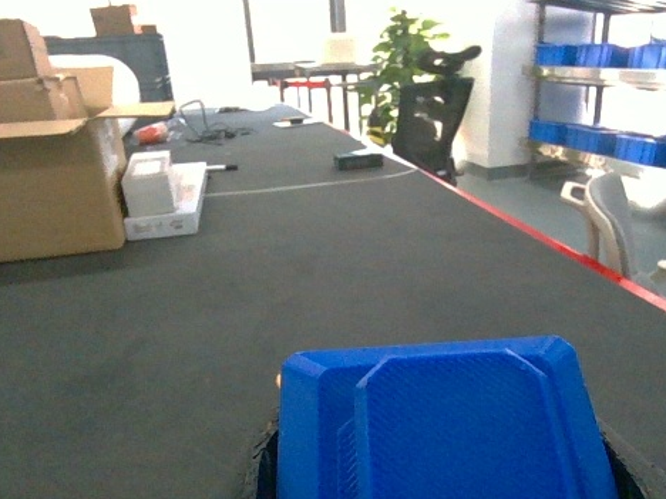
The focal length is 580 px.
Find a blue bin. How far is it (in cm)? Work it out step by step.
Position in the image: (448, 495)
Endpoints: (278, 481), (612, 481)
Span in pixels = 612 - 278 = 334 px
True span ≈ 4.3 cm
Distance = focal length * true span / span in pixels = 580 * 4.3 / 334 = 7.5 cm
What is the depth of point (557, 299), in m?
0.842
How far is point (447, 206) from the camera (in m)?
1.287
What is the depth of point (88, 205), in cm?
105.8
